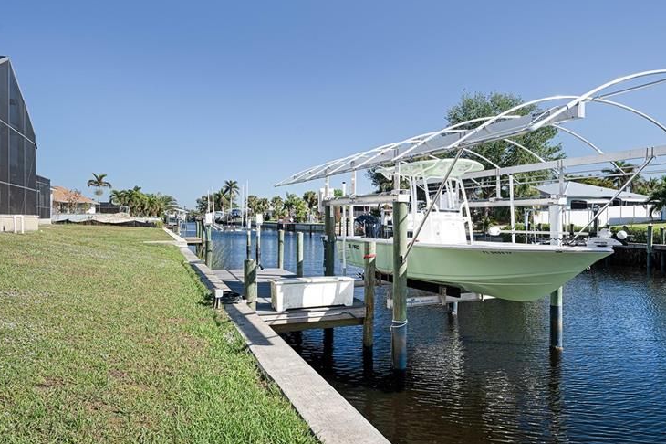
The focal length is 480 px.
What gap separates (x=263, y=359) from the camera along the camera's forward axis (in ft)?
22.2

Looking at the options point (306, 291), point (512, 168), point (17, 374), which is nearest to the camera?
point (17, 374)

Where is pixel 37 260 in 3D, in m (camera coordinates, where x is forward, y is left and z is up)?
(11.30, 6.71, -0.89)

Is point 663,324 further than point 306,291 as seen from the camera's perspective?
Yes

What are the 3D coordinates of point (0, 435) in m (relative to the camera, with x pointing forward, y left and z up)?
(3.86, 2.57, -1.65)

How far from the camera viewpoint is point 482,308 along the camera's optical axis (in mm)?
15792

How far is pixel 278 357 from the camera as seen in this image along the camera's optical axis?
6.87 metres

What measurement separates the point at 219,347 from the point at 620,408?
22.1ft

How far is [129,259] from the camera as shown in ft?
51.4

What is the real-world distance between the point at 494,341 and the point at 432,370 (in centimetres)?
302

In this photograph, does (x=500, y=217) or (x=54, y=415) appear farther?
(x=500, y=217)

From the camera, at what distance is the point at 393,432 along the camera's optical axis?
7.12 m

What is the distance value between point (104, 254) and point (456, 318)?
11.3 meters

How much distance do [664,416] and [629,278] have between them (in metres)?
20.3

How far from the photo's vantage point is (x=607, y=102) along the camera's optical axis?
7679 millimetres

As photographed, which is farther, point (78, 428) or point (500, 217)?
point (500, 217)

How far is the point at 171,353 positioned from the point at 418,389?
15.2 ft

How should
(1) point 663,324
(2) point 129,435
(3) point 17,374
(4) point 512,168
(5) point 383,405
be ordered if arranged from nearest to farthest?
(2) point 129,435
(3) point 17,374
(5) point 383,405
(4) point 512,168
(1) point 663,324

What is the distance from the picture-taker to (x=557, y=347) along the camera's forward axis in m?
11.1

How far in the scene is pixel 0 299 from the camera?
745 cm

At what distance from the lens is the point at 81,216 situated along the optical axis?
163ft

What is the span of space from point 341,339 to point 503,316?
5.66 metres

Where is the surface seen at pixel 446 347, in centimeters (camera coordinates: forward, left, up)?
(1163, -279, -307)
